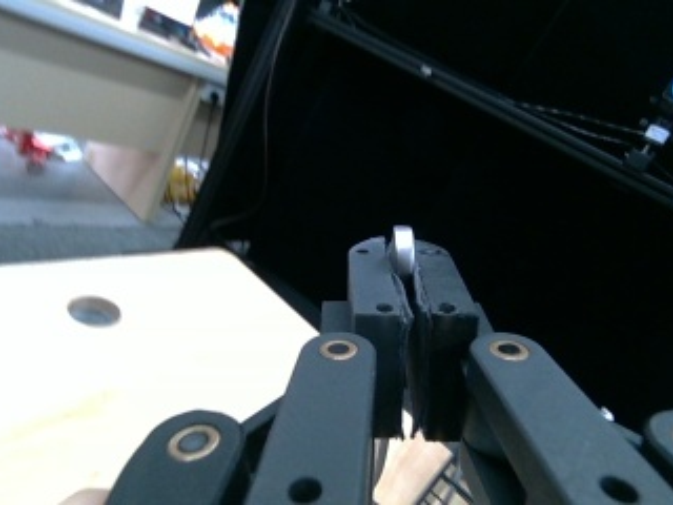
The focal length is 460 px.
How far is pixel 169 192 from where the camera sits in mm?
2250

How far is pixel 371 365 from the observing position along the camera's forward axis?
68 millimetres

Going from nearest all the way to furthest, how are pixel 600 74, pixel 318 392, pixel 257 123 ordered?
pixel 318 392, pixel 600 74, pixel 257 123

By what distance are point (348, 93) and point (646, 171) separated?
0.840m

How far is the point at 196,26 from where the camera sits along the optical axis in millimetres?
2027

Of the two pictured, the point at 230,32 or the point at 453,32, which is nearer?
the point at 453,32

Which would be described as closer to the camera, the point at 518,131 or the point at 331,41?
the point at 518,131

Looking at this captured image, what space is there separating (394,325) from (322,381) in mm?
21

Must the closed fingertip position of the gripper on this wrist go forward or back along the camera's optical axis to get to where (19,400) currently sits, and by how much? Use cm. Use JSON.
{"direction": "forward", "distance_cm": 23.8}

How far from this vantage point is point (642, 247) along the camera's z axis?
998mm

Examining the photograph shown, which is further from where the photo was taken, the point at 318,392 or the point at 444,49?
the point at 444,49

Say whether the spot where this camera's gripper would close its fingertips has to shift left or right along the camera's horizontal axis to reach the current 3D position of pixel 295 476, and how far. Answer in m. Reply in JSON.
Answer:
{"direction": "left", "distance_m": 0.019}

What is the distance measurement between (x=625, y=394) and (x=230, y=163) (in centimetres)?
132.9

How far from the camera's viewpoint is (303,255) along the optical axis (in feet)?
5.052

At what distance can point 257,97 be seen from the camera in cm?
148.7

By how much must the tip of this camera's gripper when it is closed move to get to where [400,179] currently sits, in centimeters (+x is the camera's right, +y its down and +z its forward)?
(17.4, -21.9, 121.5)

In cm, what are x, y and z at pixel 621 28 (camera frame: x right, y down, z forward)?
(64.9, -51.1, 100.6)

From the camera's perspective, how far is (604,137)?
102.3cm

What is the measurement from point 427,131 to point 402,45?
0.261 metres

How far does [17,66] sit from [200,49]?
741mm

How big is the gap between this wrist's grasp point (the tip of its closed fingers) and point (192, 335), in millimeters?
434

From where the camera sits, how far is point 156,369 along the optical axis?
44.0cm

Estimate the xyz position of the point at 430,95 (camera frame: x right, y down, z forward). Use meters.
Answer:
(0.260, -0.434, 1.252)

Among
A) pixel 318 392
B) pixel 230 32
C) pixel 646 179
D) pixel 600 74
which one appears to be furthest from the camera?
pixel 230 32

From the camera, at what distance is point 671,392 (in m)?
0.991

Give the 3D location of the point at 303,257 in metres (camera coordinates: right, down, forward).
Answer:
(-0.108, 0.018, 1.540)

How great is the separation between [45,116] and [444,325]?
6.011 ft
